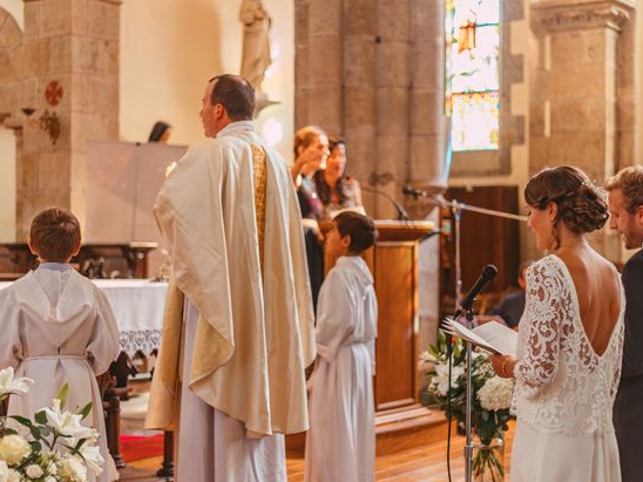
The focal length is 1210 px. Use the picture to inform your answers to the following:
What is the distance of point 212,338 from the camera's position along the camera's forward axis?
4628mm

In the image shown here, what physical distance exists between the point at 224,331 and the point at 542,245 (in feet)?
4.48

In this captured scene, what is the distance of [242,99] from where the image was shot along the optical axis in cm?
483

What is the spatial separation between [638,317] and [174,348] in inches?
69.7

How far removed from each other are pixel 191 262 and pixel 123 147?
7.92 meters

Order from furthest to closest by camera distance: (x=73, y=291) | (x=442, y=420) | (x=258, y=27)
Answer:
(x=258, y=27) > (x=442, y=420) > (x=73, y=291)

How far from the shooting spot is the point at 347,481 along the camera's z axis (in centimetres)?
600

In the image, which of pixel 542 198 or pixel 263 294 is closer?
pixel 542 198

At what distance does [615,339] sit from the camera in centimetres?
379

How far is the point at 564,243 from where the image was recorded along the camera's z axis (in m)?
3.73

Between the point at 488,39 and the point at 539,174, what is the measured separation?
47.2 feet

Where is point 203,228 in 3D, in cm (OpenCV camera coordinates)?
(-46, -5, 468)

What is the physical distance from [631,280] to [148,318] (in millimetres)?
2766

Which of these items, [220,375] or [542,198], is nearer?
[542,198]

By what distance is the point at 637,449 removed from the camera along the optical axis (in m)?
4.35

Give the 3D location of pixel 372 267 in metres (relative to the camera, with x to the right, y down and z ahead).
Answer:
(0.34, 0.18, 8.05)

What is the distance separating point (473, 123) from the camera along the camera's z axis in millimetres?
17791

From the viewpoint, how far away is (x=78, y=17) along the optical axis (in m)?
13.3

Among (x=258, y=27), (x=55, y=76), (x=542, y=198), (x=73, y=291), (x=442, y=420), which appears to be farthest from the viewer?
(x=258, y=27)

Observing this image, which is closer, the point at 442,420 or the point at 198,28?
the point at 442,420

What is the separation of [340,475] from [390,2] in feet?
15.9

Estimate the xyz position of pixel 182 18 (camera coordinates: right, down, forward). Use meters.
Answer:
(-1.76, -2.82, 15.28)

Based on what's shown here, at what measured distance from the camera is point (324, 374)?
613 cm
